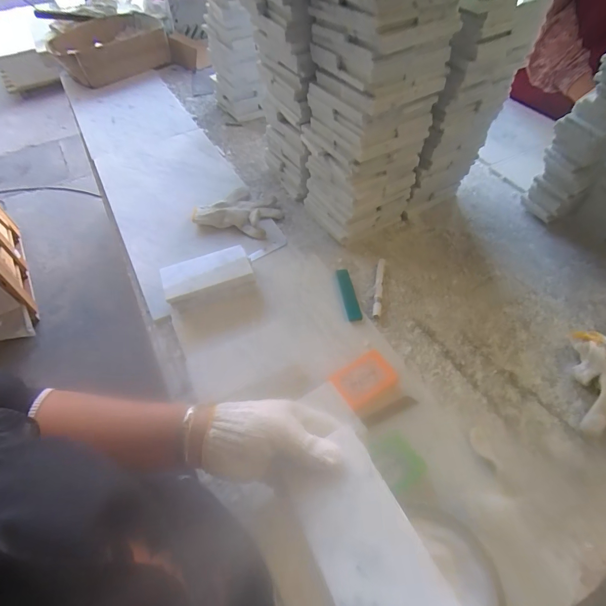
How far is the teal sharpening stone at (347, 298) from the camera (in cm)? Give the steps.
Endpoints: (339, 269), (356, 321)
True size ≈ 10.0 cm
Size in pixels = sqrt((356 - 339)^2 + (321 - 269)^2) = 55 px
Focal length ≈ 360 px
Distance = focal length * true size / size in pixels = 360 * 10.0 / 55 = 65.5 cm
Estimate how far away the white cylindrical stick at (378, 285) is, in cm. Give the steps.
Endpoints: (380, 258), (376, 319)
True size ≈ 11.2 cm
Size in pixels = sqrt((380 - 376)^2 + (319 - 258)^2) = 61 px
Distance = focal length * true size / size in pixels = 360 * 11.2 / 61 = 66.1 cm
